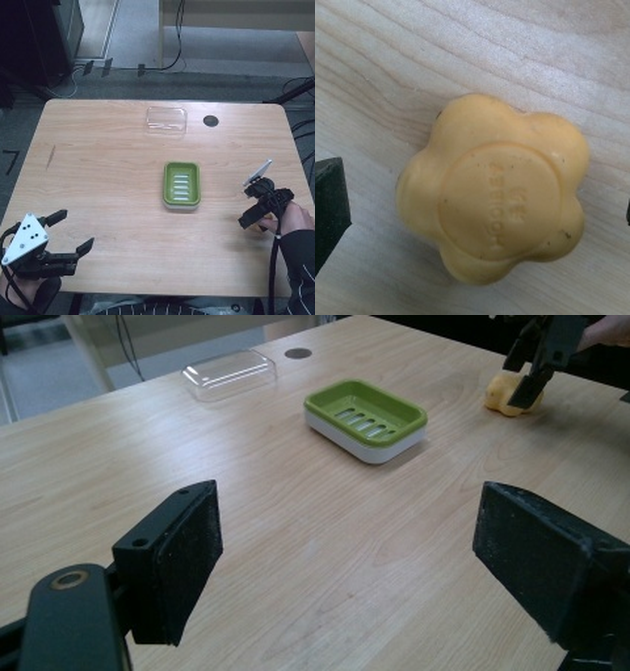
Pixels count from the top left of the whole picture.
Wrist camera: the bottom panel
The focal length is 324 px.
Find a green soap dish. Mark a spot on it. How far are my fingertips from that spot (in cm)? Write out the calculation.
Where the fingertips would meet: pixel (344, 498), depth ≈ 11.2 cm
Green soap dish: pixel (364, 417), depth ≈ 40.1 cm
Ahead = object depth - fingertip depth = 40.1 - 11.2 = 28.9 cm
Right of the fingertips ≈ 5.2 cm
Down from the fingertips ≈ -9.6 cm
Total distance = sqrt(ahead^2 + right^2 + down^2) = sqrt(28.9^2 + 5.2^2 + (-9.6)^2) = 30.9 cm
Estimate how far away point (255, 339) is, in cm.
195.0
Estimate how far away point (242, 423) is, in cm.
42.1
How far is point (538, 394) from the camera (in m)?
0.354
